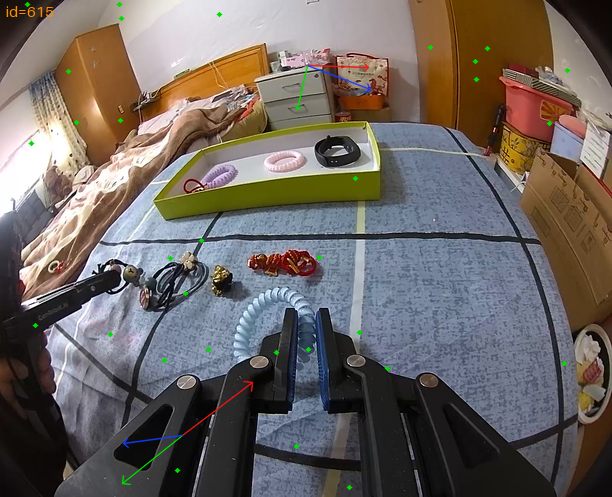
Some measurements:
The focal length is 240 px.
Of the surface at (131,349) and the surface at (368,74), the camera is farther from the surface at (368,74).
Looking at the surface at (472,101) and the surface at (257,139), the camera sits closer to the surface at (257,139).
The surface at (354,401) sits 6.4 cm from the camera.
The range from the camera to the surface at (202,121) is 89.1 cm.
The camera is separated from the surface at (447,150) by 25.7 cm.
